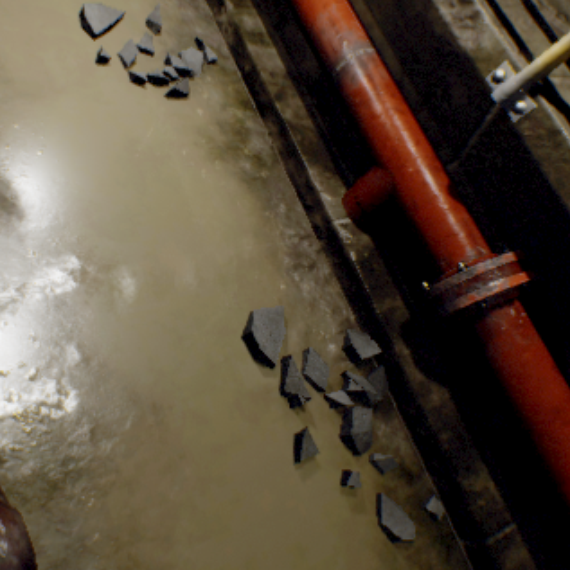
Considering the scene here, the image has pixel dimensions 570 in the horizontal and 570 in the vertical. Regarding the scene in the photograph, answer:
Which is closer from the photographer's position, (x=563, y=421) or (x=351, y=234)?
(x=563, y=421)

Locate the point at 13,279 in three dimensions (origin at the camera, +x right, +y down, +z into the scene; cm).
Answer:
(-85, -2, 169)

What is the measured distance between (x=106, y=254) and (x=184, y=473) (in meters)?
0.75

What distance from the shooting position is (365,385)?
224 cm

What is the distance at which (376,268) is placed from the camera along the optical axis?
2.42 meters

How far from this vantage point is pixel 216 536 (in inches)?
68.7

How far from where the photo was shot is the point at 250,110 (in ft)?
8.58

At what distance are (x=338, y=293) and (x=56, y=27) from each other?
1.60 meters

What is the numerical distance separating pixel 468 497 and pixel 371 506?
0.36 meters

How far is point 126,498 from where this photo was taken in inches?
64.4

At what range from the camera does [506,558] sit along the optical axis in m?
2.17

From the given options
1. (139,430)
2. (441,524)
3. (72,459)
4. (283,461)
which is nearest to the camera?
(72,459)

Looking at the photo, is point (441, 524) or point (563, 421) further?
point (441, 524)

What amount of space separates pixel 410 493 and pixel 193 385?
0.91m

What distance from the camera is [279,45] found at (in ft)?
8.89

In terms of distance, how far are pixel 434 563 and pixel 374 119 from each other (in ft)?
5.26

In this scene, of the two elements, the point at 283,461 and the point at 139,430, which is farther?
the point at 283,461

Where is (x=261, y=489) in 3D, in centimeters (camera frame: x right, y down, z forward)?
(-9, 65, 189)

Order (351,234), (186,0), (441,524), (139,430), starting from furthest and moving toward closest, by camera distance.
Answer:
(186,0) > (351,234) > (441,524) > (139,430)

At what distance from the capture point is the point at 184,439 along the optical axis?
1.80 m

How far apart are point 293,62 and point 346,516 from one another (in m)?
1.93

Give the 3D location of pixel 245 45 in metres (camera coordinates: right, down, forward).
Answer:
(-0.19, -1.12, 2.61)

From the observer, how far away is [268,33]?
271 cm
